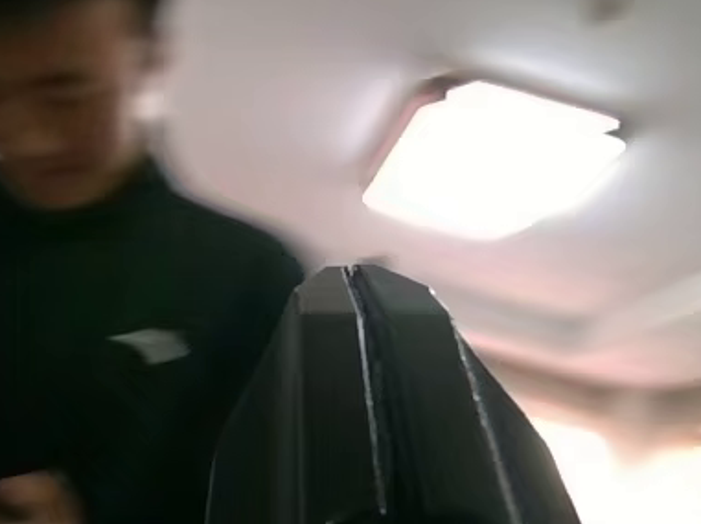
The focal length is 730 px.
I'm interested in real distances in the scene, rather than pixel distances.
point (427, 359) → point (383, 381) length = 5 millimetres
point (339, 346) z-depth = 75 millimetres
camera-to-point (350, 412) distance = 68 millimetres
